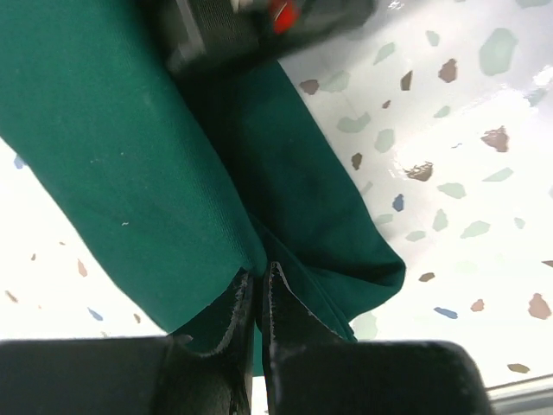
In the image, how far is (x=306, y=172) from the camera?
0.206m

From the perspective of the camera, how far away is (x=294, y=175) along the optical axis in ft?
0.679

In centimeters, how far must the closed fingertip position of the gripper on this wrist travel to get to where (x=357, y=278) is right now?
8.1

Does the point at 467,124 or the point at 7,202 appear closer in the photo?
the point at 467,124

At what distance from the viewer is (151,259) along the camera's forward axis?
0.702ft

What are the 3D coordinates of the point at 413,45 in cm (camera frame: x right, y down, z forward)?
(6.7, -8.4, 17.1)

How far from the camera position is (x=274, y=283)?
11.3 cm

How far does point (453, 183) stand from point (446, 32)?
0.261 ft

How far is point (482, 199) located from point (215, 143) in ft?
0.527

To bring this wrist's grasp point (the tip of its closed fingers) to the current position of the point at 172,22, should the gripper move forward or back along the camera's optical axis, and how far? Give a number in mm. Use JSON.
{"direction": "back", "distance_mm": 39}

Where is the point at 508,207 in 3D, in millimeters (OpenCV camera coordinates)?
(129, -1, 190)

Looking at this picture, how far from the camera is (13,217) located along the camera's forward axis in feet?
0.981

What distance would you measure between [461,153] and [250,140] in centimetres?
12.1

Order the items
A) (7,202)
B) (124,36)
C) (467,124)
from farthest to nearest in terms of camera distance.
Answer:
(7,202)
(467,124)
(124,36)

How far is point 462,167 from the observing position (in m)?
0.188

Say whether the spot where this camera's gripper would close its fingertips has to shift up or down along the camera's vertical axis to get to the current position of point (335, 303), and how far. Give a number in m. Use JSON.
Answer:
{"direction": "down", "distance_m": 0.029}

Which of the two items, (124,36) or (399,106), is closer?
(124,36)

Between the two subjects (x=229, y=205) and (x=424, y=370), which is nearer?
(x=424, y=370)

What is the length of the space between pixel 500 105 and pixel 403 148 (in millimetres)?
51

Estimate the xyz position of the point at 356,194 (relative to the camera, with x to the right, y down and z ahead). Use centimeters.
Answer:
(4.6, -0.9, 20.8)

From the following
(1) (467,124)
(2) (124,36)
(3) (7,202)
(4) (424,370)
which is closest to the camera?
(4) (424,370)

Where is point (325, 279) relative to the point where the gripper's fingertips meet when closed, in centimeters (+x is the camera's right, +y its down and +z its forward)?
(3.3, 1.6, 4.9)

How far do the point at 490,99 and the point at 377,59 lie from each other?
0.203 feet

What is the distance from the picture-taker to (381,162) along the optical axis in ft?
0.651

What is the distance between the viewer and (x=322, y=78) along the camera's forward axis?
0.188m

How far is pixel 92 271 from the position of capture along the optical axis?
0.984 ft

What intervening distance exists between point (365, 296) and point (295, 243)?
53 mm
